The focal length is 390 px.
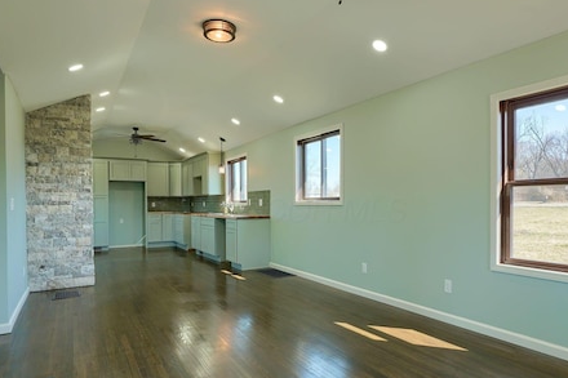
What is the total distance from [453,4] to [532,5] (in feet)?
1.80

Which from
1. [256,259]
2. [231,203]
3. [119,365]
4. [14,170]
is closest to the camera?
[119,365]

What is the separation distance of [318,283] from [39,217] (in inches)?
154

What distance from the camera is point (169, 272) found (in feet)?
22.9

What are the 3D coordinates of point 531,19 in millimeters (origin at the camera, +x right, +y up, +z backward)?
(1850, 1260, -2815)

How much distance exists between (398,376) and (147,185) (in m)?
9.77

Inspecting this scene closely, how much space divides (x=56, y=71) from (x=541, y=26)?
448 cm

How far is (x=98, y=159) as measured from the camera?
10299mm

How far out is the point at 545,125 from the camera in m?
3.01

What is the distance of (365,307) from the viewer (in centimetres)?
433

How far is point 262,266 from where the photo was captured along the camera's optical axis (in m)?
7.12

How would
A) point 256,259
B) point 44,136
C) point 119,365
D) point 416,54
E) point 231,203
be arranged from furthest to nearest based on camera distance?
point 231,203 → point 256,259 → point 44,136 → point 416,54 → point 119,365

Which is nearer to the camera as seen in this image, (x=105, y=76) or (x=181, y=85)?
(x=105, y=76)

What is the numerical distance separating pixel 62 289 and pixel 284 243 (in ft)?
10.8

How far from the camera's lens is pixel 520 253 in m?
3.12

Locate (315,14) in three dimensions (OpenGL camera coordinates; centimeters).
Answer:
(31, 158, -365)

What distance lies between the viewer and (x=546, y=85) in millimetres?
2891

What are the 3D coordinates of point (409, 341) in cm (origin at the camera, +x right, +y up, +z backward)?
(109, -131, -321)

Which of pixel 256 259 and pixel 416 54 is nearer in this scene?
pixel 416 54

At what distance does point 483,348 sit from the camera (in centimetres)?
295

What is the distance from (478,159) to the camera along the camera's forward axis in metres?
3.39

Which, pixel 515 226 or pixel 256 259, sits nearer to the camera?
pixel 515 226

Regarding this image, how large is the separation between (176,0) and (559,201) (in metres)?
3.59
